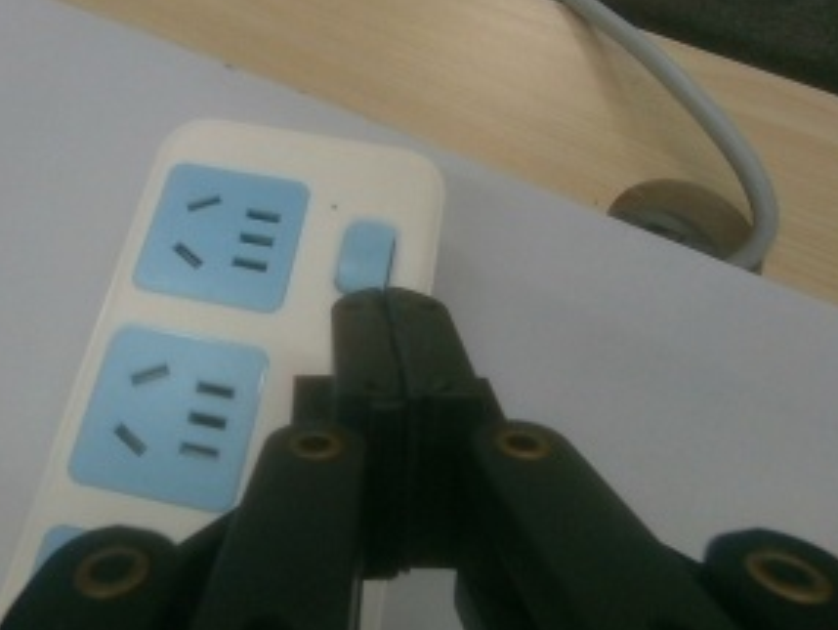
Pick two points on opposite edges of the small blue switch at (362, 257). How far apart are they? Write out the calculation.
Real size ≈ 1.1 cm
Edge pixels: (342, 253), (391, 263)
Size in the image = √((391 - 342)² + (263 - 253)²) = 50 px
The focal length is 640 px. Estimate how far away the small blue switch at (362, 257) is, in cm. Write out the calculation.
Depth = focal length × real size / size in the image = 640 × 1.1 / 50 = 14.1 cm
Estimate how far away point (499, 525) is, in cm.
6.4
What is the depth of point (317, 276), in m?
0.143
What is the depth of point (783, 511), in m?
0.152
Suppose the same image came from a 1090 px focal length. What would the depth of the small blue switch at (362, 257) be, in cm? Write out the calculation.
Depth = focal length × real size / size in the image = 1090 × 1.1 / 50 = 24.0 cm
